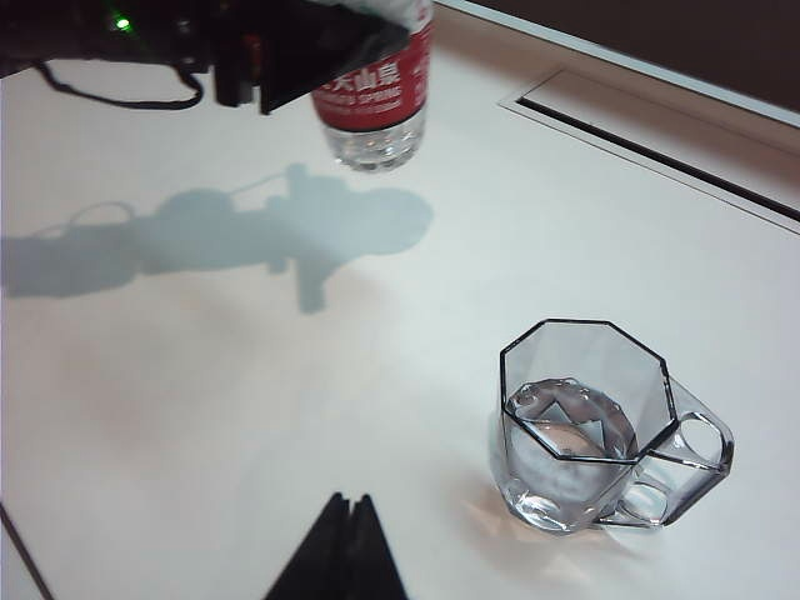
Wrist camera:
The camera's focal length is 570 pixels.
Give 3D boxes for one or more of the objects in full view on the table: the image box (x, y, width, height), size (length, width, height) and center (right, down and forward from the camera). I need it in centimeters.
1. clear glass mug: [491, 319, 243, 215]; [10.5, 7.6, 10.3]; [10.1, 7.7, 30.0] cm

